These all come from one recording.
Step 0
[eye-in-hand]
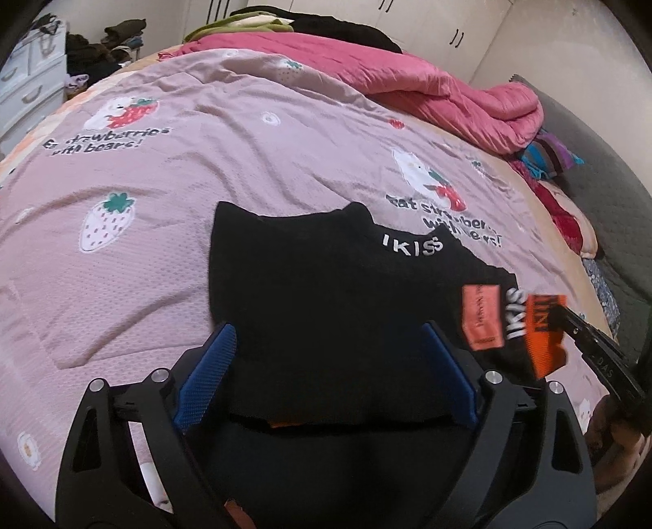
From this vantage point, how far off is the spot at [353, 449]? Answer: Roughly 13.6 centimetres.
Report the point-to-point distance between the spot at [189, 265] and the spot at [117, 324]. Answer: About 8.0 centimetres, straight-line.
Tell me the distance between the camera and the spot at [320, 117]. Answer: The depth is 41.0 centimetres.
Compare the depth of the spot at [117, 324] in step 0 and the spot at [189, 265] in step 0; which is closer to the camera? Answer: The spot at [117, 324] in step 0.
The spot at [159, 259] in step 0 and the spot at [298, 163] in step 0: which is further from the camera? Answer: My answer is the spot at [298, 163] in step 0.
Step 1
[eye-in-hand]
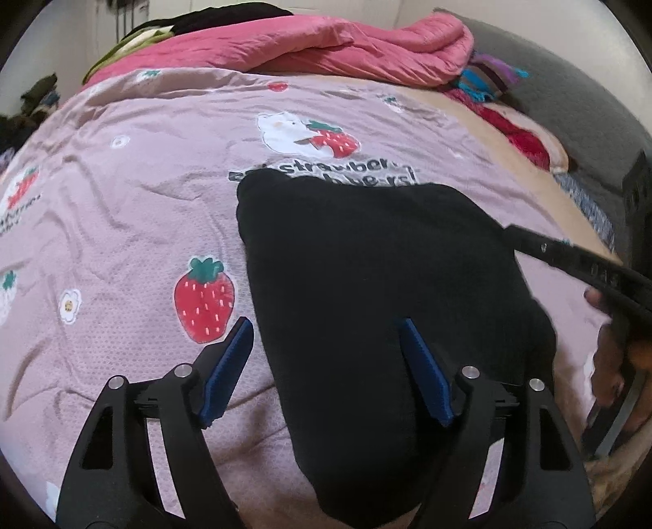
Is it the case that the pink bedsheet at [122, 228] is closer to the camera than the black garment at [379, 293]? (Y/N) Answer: N
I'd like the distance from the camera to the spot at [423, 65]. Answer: The spot at [423, 65] sits about 76.6 centimetres away.
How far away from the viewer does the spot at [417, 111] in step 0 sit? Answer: The camera is 73.4 centimetres from the spot at [417, 111] in step 0.
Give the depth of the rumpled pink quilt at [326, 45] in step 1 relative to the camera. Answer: Maybe 60.5 centimetres.
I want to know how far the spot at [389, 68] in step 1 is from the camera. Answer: It's roughly 70.6 centimetres from the lens.
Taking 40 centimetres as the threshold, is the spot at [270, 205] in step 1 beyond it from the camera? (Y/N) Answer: N
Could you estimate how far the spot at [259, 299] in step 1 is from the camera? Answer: Depth: 15.2 centimetres.
